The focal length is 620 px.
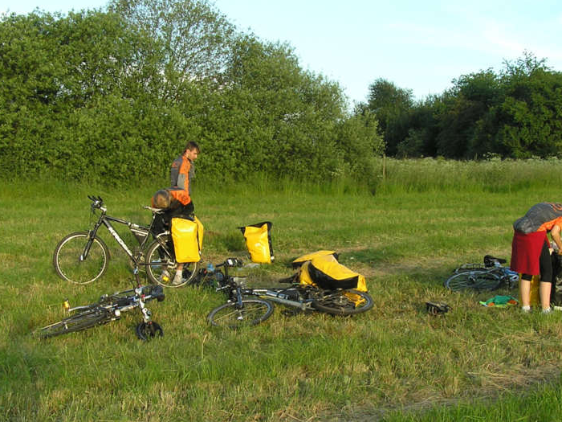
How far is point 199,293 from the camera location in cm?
766

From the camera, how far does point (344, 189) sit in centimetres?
2164

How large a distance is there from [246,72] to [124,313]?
17.7 metres

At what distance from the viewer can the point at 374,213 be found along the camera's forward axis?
16.6 meters

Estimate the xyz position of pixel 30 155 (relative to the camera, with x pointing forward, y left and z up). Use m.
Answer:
(19.91, 7.83, 1.73)

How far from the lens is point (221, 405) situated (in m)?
4.30

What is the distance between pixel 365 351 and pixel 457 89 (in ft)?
180

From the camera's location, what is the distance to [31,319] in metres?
6.43

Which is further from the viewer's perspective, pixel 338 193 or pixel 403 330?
pixel 338 193

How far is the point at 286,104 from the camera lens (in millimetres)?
22392

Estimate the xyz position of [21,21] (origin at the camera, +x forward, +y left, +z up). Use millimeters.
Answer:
(20201, 8213, 5999)

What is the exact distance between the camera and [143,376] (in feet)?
15.5

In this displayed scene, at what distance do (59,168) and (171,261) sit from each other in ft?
42.9

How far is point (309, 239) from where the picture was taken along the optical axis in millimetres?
11924

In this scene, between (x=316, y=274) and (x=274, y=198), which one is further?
(x=274, y=198)

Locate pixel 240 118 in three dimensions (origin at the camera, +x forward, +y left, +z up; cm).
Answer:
(2176, 140, 321)

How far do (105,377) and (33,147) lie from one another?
16787mm

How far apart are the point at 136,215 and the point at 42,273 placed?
6035 millimetres

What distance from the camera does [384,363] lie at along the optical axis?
5.14 m

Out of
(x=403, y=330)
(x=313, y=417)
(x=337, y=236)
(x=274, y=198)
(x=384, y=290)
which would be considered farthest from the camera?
(x=274, y=198)

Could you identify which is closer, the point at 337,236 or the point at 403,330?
the point at 403,330

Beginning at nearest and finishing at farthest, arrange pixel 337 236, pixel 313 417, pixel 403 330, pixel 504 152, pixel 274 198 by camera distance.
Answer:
1. pixel 313 417
2. pixel 403 330
3. pixel 337 236
4. pixel 274 198
5. pixel 504 152

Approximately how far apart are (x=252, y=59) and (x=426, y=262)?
14.6m
